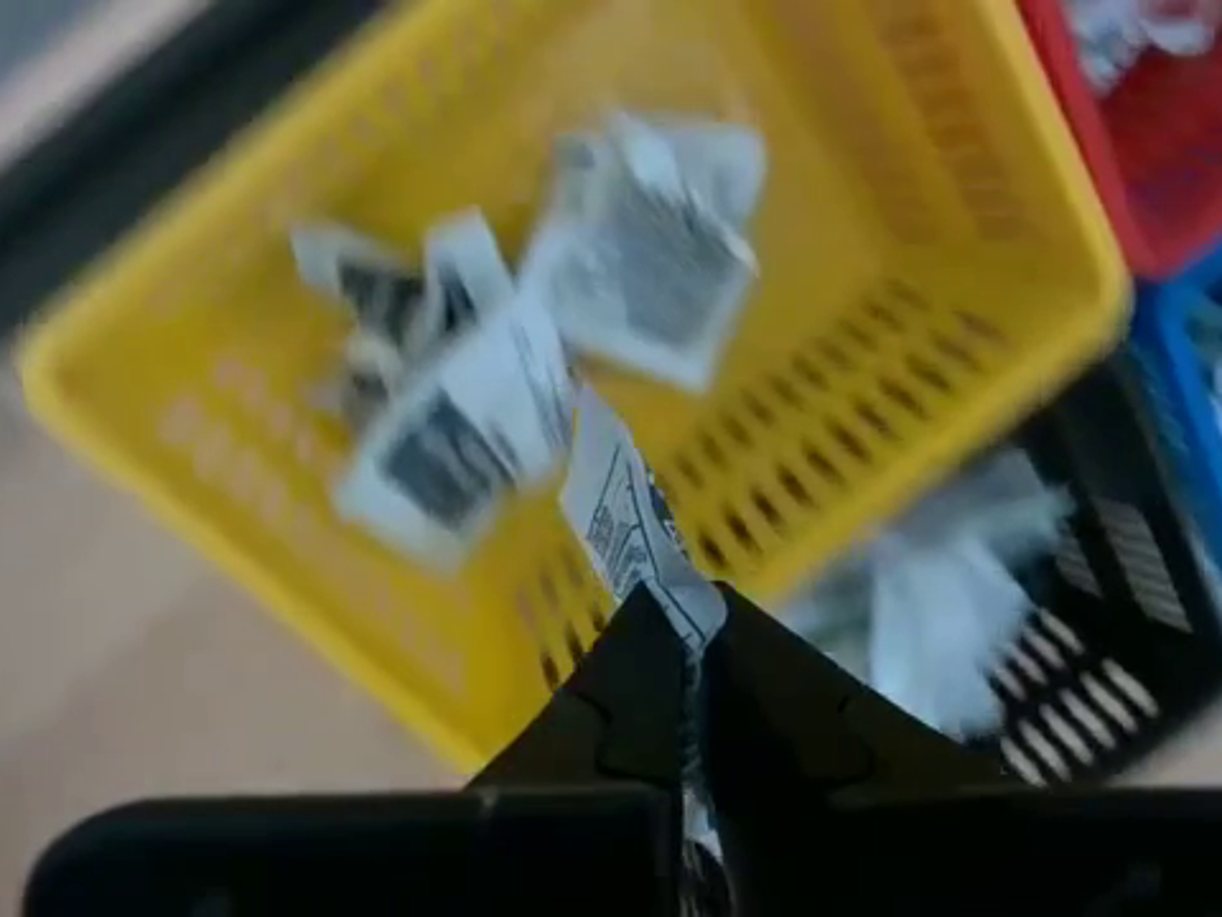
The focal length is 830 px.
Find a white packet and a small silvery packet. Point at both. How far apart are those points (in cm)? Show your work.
White packet: pixel (467, 441), depth ≈ 16.6 cm
Small silvery packet: pixel (640, 258), depth ≈ 16.4 cm
Difference in the image plane ≈ 5.0 cm
Depth difference = 16.6 − 16.4 = 0.2 cm
Total distance = √(difference in the image plane² + depth difference²) = √(5.0² + 0.2²) = 5.0 cm
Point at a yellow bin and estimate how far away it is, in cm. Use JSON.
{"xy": [940, 289], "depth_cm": 17.6}
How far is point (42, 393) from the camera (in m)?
0.114
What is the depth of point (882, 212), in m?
0.182
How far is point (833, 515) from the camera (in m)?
0.155
